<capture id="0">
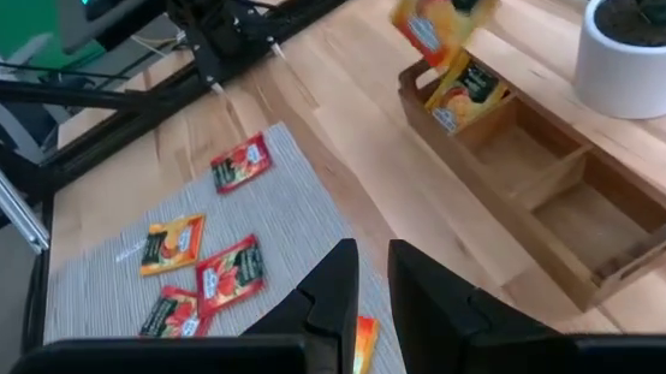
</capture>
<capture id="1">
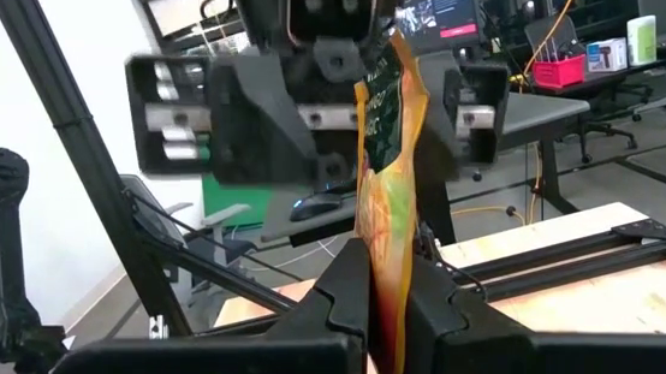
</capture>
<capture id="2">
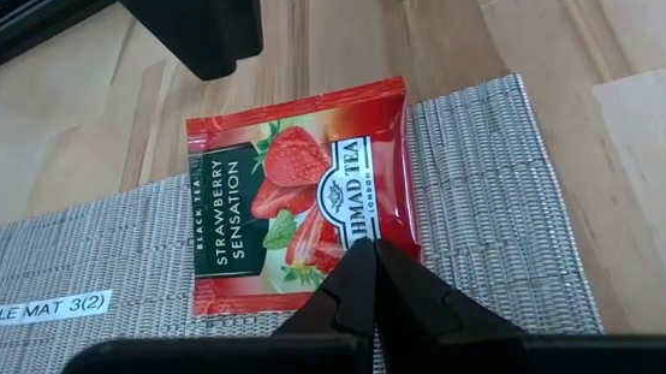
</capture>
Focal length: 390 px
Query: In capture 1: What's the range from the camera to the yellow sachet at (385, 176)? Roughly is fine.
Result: Estimated at 8 cm.
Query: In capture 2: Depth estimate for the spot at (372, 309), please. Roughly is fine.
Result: It's 7 cm away.
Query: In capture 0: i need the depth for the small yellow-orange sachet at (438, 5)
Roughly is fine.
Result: 29 cm or so.
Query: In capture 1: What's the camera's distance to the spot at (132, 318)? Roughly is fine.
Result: Roughly 272 cm from the viewpoint.
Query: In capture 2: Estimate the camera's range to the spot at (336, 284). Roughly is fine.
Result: Looks like 8 cm.
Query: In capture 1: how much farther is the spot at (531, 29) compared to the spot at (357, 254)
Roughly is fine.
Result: The gap is 305 cm.
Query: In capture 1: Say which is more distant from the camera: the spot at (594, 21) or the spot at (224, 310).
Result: The spot at (594, 21) is the farther one.
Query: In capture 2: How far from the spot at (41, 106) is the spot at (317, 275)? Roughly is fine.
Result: Roughly 16 cm.
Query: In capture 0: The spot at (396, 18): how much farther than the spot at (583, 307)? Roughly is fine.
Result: 6 cm, approximately.
